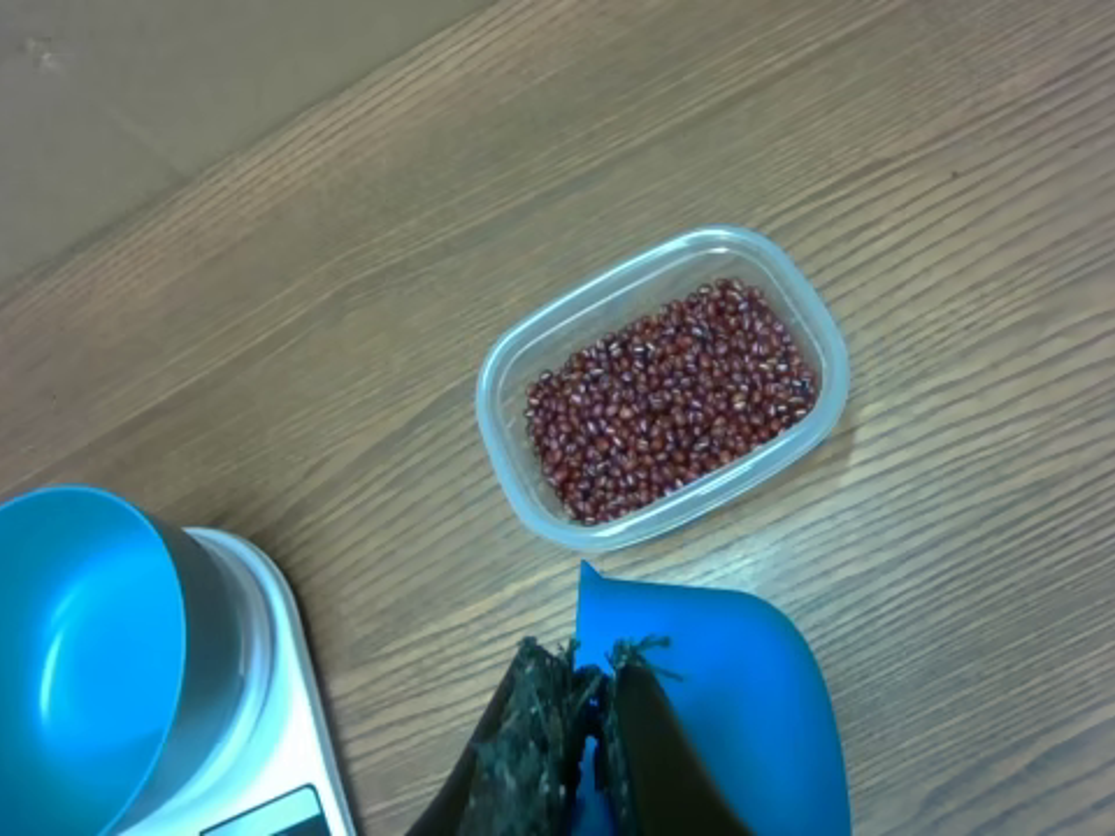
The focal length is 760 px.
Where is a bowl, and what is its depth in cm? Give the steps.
Position in the image: (709, 254)
Edges: (498, 475), (824, 302)
Span in pixels = √((824 - 498)² + (475 - 302)²) = 369 px
Actual span ≈ 16.2 cm
Depth = focal length × actual span / span in pixels = 760 × 16.2 / 369 = 33.4 cm
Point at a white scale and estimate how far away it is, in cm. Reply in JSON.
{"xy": [265, 790], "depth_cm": 37.4}
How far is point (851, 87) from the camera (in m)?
0.435
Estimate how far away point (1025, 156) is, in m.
0.398
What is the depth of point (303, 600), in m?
0.424
